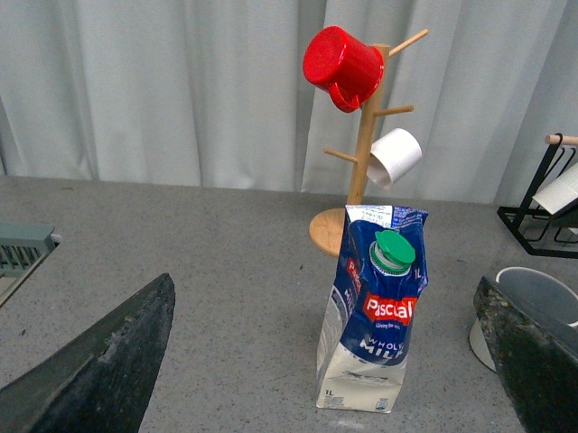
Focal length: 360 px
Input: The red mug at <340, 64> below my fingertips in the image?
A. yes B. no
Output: B. no
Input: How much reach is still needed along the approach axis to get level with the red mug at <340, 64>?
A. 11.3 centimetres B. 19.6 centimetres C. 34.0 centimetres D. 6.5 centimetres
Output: C. 34.0 centimetres
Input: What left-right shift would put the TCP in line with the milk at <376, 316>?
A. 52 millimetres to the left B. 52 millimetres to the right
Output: B. 52 millimetres to the right
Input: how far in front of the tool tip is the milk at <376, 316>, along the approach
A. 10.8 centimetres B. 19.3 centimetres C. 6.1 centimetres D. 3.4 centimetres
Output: A. 10.8 centimetres
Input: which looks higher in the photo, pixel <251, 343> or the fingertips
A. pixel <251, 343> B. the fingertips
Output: B. the fingertips
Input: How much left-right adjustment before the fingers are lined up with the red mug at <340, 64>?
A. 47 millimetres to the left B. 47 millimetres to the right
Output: B. 47 millimetres to the right
